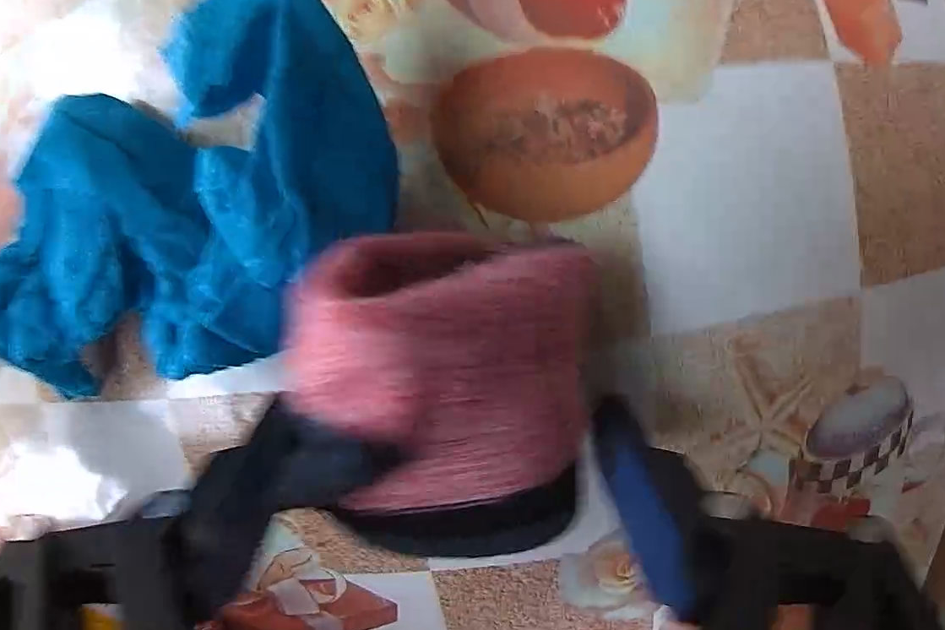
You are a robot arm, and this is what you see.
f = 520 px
In photo terms, if a rope tied to the blue cloth located at (151, 224) is pulled leftwards, does the blue cloth located at (151, 224) move away from the centre or toward the centre?
away from the centre
If only the right half of the picture were blacked out, would the blue cloth located at (151, 224) be mostly blacked out too?
no
